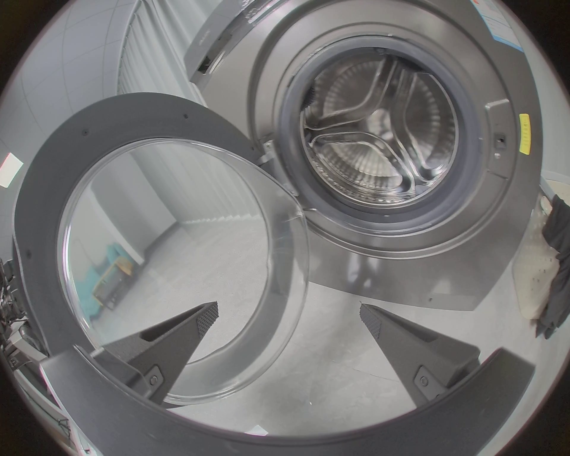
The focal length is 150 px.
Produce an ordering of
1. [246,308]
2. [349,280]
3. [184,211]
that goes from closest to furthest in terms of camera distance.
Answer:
[349,280] → [246,308] → [184,211]

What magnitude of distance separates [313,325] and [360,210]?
40.7cm

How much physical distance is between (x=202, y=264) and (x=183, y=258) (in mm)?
463

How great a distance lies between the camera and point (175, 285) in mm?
1088

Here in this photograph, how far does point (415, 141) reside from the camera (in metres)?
0.322

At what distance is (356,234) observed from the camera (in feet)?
1.037

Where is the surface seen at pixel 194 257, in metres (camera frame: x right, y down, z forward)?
(-0.876, 0.286, 1.351)

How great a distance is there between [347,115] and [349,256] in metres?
0.419

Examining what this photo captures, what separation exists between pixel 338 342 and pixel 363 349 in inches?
3.18

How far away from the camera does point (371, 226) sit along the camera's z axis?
0.936 feet

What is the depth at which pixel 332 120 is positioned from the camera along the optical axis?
0.427 meters

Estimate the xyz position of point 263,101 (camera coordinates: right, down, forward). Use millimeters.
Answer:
(-39, -225, 227)

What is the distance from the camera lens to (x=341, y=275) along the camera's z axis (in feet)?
1.461

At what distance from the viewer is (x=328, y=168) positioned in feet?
1.692

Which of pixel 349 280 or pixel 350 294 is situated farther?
pixel 350 294

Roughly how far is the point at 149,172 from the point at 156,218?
0.870m

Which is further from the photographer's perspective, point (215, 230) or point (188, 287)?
point (215, 230)

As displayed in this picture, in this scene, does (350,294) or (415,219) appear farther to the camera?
(350,294)

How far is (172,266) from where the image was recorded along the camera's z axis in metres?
1.407

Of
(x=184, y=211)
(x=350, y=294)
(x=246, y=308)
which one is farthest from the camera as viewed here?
(x=184, y=211)

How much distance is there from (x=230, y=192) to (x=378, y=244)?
1.334 metres

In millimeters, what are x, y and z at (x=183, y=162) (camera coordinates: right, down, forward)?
(-1124, -721, 1433)

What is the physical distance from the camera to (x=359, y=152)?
447mm
